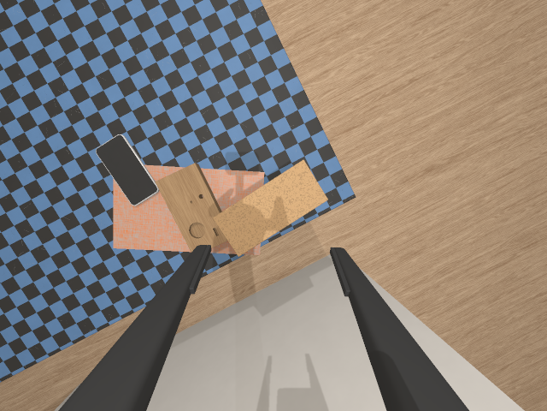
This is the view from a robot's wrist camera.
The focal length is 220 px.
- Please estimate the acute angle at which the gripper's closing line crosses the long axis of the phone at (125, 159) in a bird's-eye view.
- roughly 57°
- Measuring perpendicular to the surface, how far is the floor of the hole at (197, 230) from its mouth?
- roughly 1 cm
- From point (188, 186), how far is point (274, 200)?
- roughly 22 cm
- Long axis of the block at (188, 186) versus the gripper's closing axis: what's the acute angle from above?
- roughly 64°
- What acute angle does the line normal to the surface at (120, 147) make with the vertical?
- roughly 0°
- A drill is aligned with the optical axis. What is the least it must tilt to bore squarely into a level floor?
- roughly 5°
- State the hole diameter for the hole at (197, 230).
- roughly 4 cm
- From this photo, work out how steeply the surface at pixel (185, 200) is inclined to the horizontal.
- roughly 1°
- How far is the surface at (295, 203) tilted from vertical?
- roughly 90°
